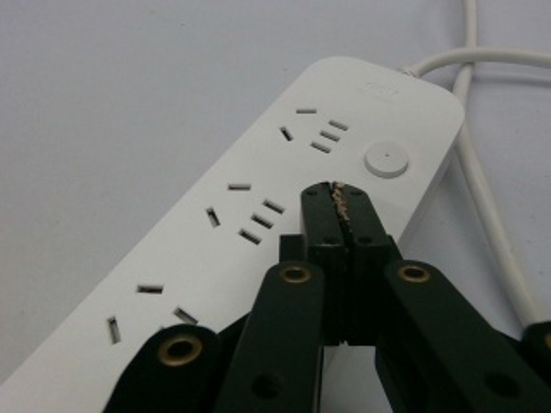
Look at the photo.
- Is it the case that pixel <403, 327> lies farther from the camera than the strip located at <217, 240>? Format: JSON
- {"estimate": false}
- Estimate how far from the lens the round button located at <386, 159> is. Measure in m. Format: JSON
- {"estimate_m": 0.124}
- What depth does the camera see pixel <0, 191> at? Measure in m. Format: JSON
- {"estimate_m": 0.177}
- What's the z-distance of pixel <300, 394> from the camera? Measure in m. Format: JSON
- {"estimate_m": 0.048}
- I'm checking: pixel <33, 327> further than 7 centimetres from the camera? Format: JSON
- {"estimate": true}
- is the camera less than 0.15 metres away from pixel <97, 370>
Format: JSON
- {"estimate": true}
